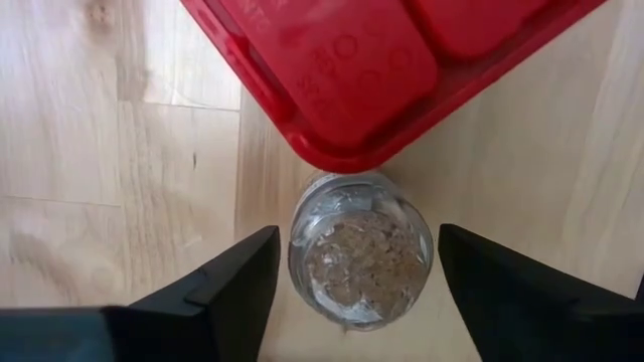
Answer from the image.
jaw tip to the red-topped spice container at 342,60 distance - 0.07 m.
